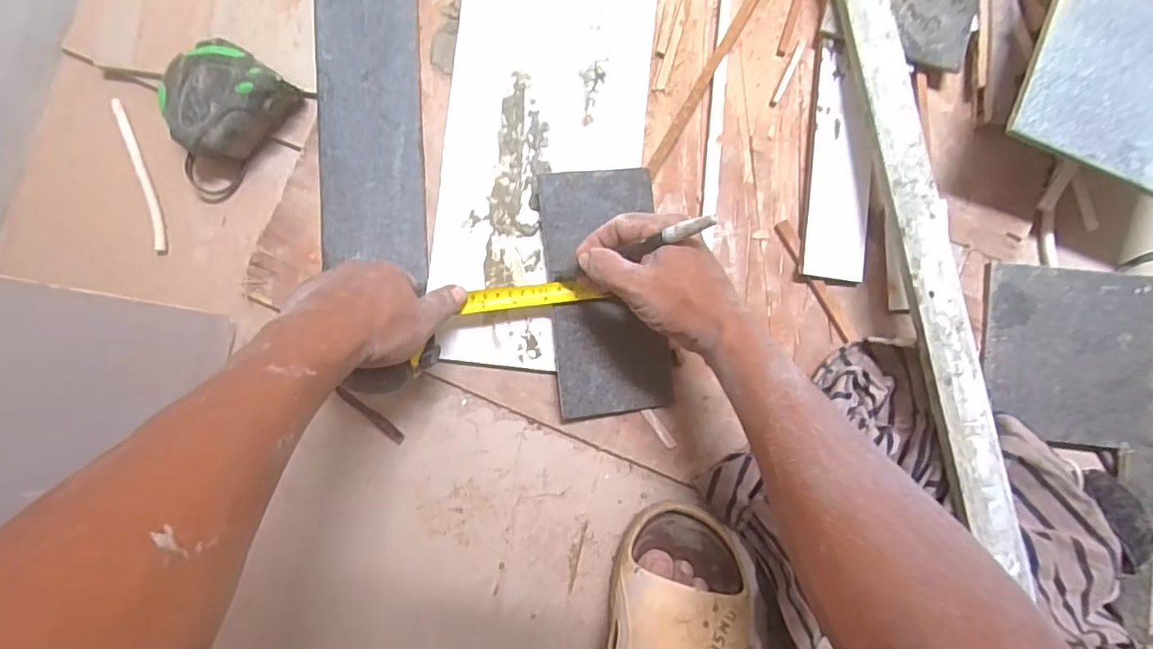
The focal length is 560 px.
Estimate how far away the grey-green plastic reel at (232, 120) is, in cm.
46.3
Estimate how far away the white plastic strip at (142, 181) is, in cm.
48.9
